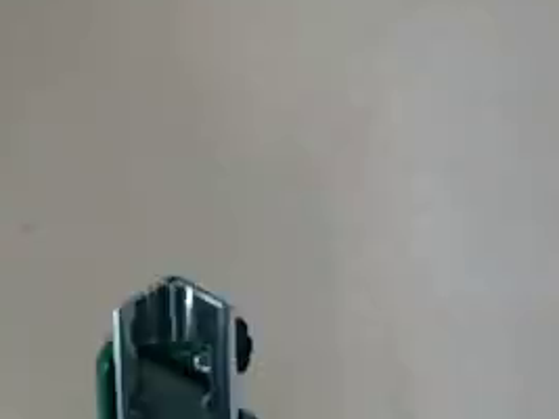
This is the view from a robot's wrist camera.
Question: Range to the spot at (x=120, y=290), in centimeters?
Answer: Looks like 56.2 centimeters.

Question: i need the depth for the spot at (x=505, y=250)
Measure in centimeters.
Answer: 54.8 centimeters or so.

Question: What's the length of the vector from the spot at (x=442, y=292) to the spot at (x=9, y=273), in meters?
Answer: Around 0.300 meters, point to point.

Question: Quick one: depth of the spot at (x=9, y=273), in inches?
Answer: 21.9 inches from the camera.

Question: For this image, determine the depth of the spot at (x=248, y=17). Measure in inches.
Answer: That's 18.8 inches.

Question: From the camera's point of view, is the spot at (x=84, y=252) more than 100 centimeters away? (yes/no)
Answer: No.

